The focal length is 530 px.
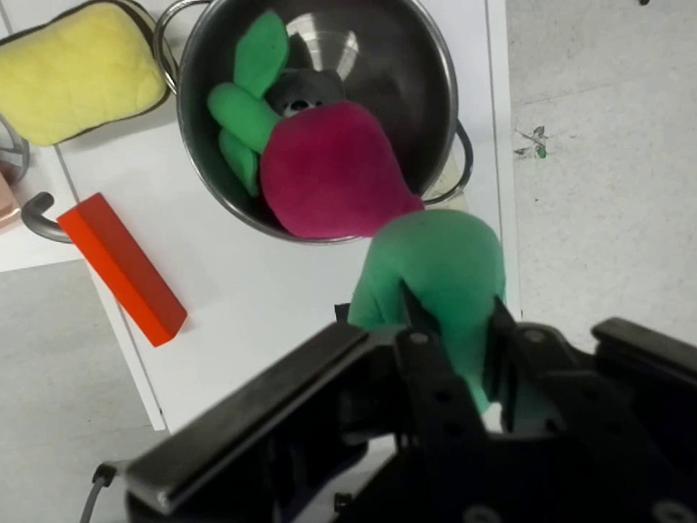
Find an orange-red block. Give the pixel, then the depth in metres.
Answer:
(123,269), 0.296 metres

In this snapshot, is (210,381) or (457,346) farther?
(210,381)

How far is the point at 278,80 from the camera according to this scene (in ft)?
0.805

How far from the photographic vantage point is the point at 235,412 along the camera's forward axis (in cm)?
10.1

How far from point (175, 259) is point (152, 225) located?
0.024 metres

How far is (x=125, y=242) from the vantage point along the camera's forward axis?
1.007ft

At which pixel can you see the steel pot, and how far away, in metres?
(400, 65), 0.249 metres

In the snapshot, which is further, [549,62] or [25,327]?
[25,327]

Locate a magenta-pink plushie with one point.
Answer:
(335, 170)

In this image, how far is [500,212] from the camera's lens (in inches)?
11.77

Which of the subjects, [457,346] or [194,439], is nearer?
[194,439]

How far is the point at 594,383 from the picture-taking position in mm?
102

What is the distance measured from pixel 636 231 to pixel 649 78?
1.033 ft

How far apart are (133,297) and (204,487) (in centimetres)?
23.7

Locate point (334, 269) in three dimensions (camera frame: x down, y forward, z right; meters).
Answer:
(0.005, 0.319, -0.008)

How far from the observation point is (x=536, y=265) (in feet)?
3.860

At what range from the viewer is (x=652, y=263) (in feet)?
3.828

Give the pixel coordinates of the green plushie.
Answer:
(447, 250)

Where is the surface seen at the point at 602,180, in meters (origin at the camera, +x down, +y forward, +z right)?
(-0.169, 1.102, 0.530)

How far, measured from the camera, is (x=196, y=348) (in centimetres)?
34.4

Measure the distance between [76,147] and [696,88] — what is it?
1.136 metres
